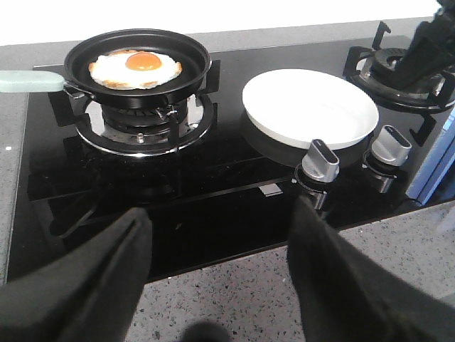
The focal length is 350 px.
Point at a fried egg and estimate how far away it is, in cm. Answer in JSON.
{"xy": [125, 69], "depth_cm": 41.6}
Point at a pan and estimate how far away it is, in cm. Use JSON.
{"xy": [187, 51], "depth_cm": 45.1}
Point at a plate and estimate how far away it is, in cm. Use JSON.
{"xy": [299, 106], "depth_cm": 50.5}
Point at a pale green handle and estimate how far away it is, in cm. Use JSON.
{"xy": [19, 81], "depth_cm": 30.7}
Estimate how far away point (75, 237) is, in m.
0.320
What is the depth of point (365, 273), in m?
0.079
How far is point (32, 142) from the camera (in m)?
0.414
